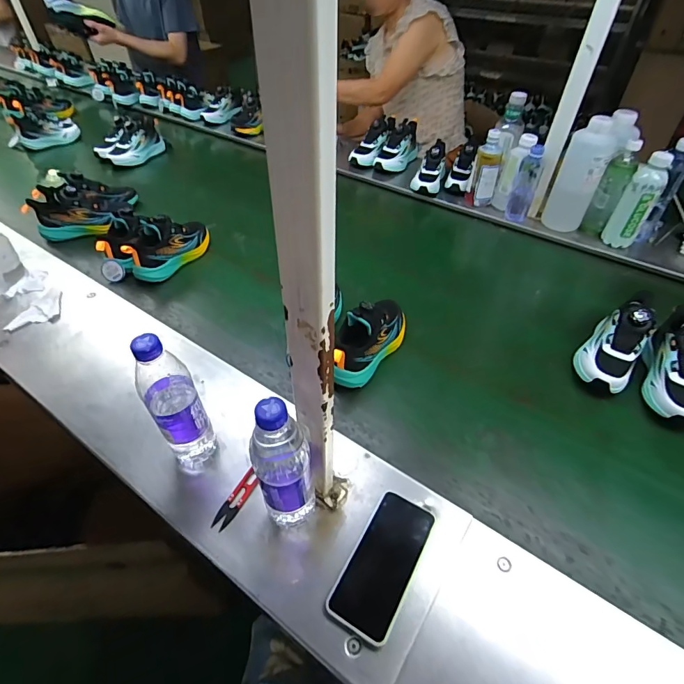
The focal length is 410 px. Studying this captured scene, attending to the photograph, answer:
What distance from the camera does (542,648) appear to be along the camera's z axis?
44.5cm

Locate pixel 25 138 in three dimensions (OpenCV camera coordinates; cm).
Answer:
(-105.7, -67.8, 136.0)

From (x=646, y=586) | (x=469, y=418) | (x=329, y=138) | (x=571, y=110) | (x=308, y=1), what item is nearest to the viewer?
(x=308, y=1)

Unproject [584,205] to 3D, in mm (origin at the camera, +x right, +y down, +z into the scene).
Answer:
(597, -337, 1001)

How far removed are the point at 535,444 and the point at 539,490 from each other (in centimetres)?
7.7

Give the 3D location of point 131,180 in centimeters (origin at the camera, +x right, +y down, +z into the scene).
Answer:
(-67.6, -51.7, 130.6)

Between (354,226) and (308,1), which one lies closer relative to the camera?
(308,1)

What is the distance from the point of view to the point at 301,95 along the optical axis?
20.9 cm

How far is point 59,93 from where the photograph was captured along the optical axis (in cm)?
184.4

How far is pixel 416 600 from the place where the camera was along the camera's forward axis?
476 mm

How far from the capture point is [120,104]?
5.356 ft

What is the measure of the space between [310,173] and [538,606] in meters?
0.530

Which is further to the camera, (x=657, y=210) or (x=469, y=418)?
(x=657, y=210)

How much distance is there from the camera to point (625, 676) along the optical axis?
0.426 m

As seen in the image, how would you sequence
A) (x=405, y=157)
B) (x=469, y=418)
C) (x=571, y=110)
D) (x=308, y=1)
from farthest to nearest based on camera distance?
(x=405, y=157), (x=571, y=110), (x=469, y=418), (x=308, y=1)

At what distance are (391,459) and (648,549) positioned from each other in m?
0.349

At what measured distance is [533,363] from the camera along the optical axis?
28.52 inches

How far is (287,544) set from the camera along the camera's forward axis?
20.44 inches

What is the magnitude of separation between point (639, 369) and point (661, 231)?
516 millimetres

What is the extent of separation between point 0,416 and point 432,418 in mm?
1117

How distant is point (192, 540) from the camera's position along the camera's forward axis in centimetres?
51.8

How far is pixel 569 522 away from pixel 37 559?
81.6 centimetres

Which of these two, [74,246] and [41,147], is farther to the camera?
[41,147]
